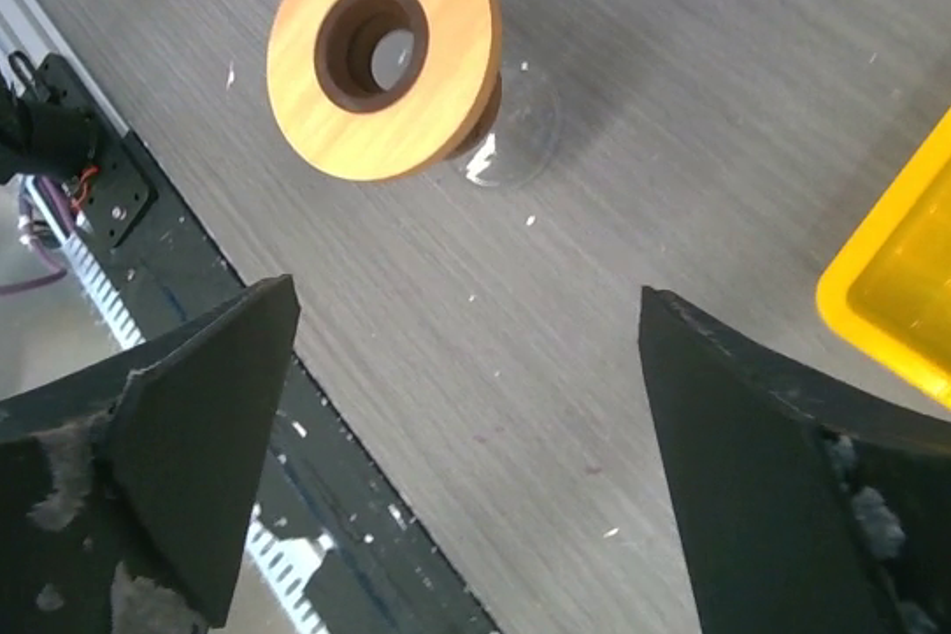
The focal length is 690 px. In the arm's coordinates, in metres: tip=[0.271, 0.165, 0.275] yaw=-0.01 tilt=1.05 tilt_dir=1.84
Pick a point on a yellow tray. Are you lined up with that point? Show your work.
Yellow tray: pixel (927, 288)
Spot straight below the gripper: (668, 299)
Error right in the image: about 0.124 m
Error up in the image: about 0.006 m
Image right, in the arm's axes = (cos(yaw), sin(yaw)) = (cos(-0.01), sin(-0.01)) = (1.000, -0.010)
Image up, in the arm's axes = (-sin(yaw), cos(yaw)) = (0.010, 1.000)
Move = error right * image right + error up * image up = 0.124 * (1.000, -0.010) + 0.006 * (0.010, 1.000) = (0.124, 0.005) m
Target = tip + move = (0.271, 0.165) + (0.124, 0.005) = (0.395, 0.170) m
Distance to move = sqrt(0.124^2 + 0.005^2) = 0.124 m
Lined up (within 0.02 m)? 0.124 >= 0.02, so no
